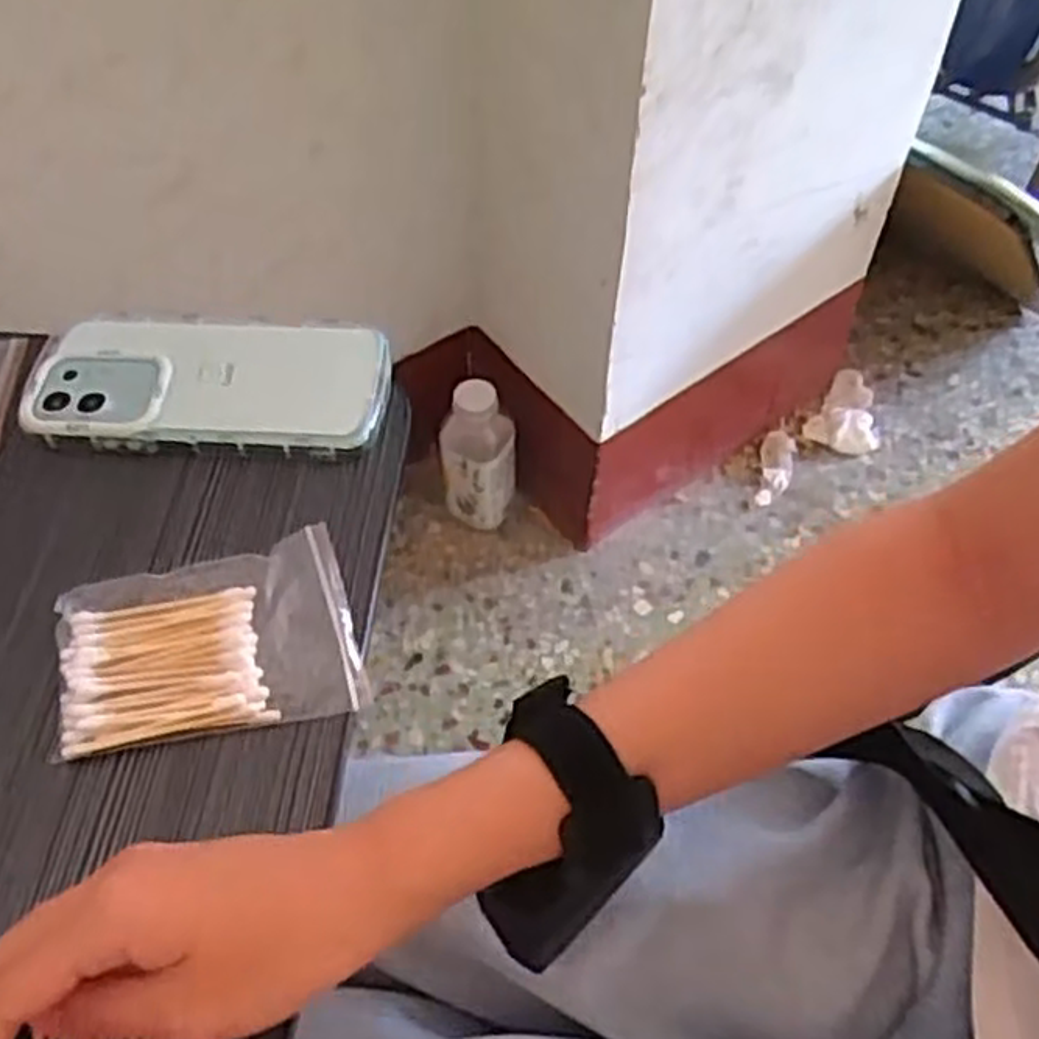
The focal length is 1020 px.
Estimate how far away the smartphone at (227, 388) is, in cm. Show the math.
Edge pixels: (31, 381), (390, 393)
Real size parallel to the image plane ≈ 17.3 cm
Size in the image = √((390 − 31)² + (393 − 381)²) = 359 px
Depth = focal length × real size / size in the image = 1020 × 17.3 / 359 = 49.2 cm
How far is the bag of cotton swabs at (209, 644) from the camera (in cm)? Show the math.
Edge pixels: (59, 672), (351, 613)
Real size parallel to the image plane ≈ 11.9 cm
Size in the image = √((351 − 59)² + (672 − 613)²) = 298 px
Depth = focal length × real size / size in the image = 1020 × 11.9 / 298 = 40.7 cm
